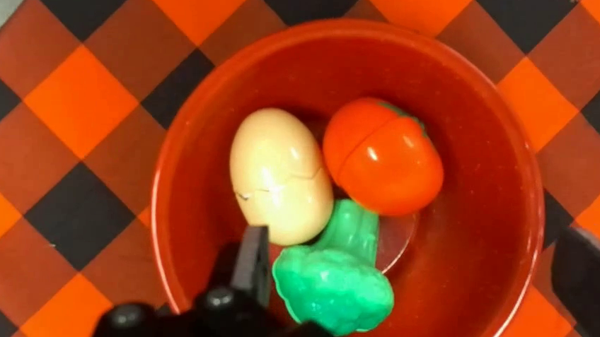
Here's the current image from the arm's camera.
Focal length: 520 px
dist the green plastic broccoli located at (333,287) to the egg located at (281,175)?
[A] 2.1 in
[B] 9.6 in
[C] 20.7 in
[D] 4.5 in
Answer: A
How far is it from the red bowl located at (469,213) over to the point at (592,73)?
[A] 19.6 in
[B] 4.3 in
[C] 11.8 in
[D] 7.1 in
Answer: B
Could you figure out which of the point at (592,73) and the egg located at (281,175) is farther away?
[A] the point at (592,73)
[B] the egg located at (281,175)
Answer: A
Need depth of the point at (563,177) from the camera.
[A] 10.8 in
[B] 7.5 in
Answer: A
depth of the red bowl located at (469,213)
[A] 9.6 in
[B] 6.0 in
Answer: A
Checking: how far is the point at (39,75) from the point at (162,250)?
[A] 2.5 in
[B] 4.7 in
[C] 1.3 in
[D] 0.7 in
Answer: B
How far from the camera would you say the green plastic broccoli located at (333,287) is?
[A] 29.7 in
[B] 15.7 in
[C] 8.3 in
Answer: C
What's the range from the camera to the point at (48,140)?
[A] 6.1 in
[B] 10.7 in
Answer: B
